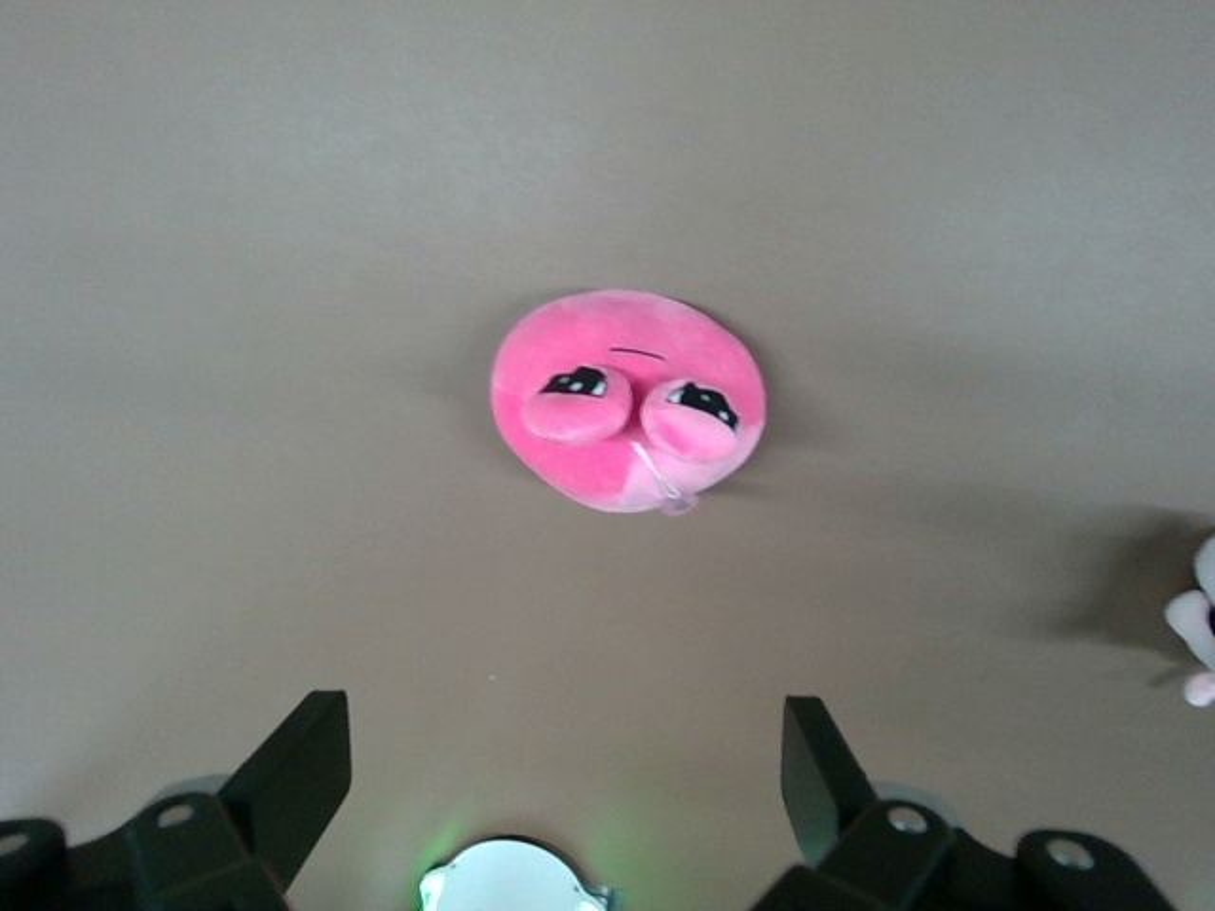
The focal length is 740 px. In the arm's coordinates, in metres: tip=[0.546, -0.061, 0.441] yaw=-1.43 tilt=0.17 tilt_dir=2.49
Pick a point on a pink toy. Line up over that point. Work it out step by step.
Pink toy: at (627, 397)
Going straight down, the gripper lands at: (656, 460)
Gap right in the image ≈ -0.014 m
Gap up in the image ≈ 0.044 m
Image right, in the arm's axes = (cos(yaw), sin(yaw)) = (cos(-1.43), sin(-1.43)) = (0.140, -0.990)
Image up, in the arm's axes = (-sin(yaw), cos(yaw)) = (0.990, 0.140)
Move = gap right × image right + gap up × image up = -0.014 × (0.140, -0.990) + 0.044 × (0.990, 0.140) = (0.042, 0.020) m
New position = tip + move = (0.546, -0.061) + (0.042, 0.020) = (0.588, -0.041) m
Distance to move = √(0.042² + 0.020²) = 0.047 m
Lined up before moving (within 0.02 m)? 0.047 ≥ 0.02, so no
